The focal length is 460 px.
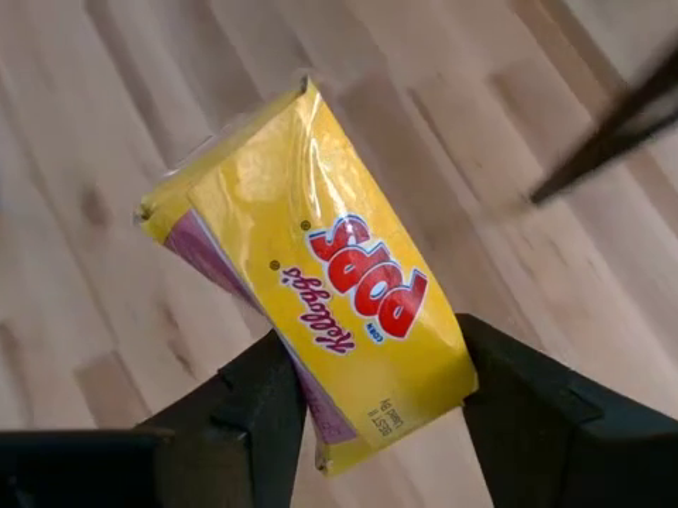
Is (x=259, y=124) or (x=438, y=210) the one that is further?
(x=438, y=210)

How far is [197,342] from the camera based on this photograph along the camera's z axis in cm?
32.1

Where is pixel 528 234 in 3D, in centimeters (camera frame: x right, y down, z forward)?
(12.2, -1.2, 29.3)

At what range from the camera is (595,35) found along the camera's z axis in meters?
0.299

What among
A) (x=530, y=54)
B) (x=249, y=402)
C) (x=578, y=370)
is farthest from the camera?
(x=530, y=54)

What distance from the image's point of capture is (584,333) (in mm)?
282

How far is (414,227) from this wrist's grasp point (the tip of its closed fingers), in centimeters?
20.4

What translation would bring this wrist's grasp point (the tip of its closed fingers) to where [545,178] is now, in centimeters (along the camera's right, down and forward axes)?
(11.8, -6.6, 17.6)

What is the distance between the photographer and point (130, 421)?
323 millimetres

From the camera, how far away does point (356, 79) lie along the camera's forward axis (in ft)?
1.059

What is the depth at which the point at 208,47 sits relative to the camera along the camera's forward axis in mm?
344

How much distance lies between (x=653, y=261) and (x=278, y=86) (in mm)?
274

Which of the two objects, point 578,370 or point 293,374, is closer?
point 293,374

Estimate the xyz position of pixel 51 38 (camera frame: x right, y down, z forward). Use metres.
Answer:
(-0.232, -0.174, 0.368)

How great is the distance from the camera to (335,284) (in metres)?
0.082

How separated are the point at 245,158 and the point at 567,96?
288 mm

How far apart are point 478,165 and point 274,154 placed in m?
0.250

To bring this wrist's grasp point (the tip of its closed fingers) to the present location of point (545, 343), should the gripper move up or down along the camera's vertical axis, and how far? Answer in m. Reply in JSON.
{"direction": "down", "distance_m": 0.038}

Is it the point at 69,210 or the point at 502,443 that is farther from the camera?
the point at 69,210

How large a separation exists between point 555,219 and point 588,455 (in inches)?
10.39

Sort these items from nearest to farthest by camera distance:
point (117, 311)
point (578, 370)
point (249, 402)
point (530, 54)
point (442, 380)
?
point (249, 402)
point (442, 380)
point (578, 370)
point (530, 54)
point (117, 311)

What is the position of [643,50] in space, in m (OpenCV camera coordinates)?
(0.198, -0.133, 0.294)

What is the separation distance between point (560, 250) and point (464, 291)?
65mm

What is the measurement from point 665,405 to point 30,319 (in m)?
0.437

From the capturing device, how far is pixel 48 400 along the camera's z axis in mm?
335

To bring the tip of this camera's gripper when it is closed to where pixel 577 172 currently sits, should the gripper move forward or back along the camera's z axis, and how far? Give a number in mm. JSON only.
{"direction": "forward", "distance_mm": 106}

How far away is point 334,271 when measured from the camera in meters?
0.082
